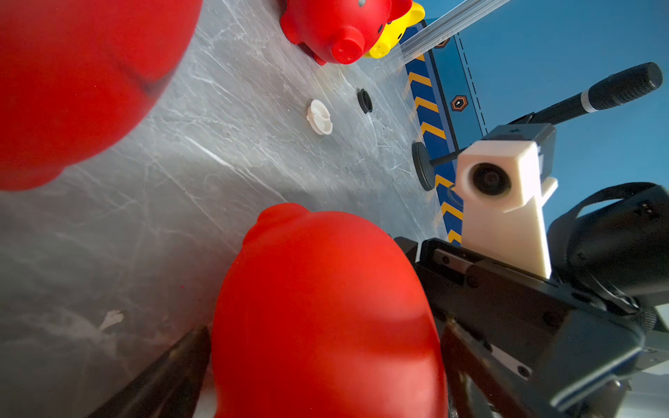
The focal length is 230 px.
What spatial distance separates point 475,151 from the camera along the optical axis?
5.17 inches

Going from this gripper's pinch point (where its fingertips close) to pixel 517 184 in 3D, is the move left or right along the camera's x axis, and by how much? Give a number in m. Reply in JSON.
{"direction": "right", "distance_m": 0.096}

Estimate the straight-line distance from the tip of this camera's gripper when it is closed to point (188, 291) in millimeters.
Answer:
77

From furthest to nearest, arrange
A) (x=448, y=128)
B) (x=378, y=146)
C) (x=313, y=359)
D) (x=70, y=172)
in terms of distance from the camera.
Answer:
(x=448, y=128) > (x=378, y=146) > (x=70, y=172) > (x=313, y=359)

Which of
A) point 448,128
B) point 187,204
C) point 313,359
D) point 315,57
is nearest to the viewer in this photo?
point 313,359

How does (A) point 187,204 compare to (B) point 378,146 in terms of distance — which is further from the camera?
(B) point 378,146

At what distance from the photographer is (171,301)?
0.377 ft

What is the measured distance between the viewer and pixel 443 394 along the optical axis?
0.081 metres

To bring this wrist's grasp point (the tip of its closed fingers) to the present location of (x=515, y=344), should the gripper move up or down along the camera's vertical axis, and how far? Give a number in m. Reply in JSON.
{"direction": "down", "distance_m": 0.023}

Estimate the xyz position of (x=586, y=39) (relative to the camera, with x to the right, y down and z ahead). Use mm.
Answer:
(603, -362, 544)

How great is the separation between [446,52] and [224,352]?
0.896 m

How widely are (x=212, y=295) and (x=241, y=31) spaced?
192 mm

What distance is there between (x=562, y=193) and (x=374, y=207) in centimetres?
56.9

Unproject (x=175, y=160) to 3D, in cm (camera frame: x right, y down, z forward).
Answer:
(-8.4, -2.4, 13.0)

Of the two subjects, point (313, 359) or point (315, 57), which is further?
point (315, 57)

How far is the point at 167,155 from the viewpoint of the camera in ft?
0.418

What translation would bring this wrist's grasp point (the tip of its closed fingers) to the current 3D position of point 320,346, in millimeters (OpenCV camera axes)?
(-2, -11, -24)

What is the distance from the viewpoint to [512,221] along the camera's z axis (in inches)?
5.32

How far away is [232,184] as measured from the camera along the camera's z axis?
0.155m

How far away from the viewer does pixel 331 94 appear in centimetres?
29.3

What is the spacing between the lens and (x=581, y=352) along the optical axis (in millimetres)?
97

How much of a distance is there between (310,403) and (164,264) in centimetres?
9.4

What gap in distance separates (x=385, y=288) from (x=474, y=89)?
2.616 feet

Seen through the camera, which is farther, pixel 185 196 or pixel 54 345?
pixel 185 196

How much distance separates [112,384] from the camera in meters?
0.093

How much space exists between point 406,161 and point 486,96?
385 millimetres

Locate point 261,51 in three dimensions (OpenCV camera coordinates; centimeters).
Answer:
(-5.8, -12.7, 20.6)
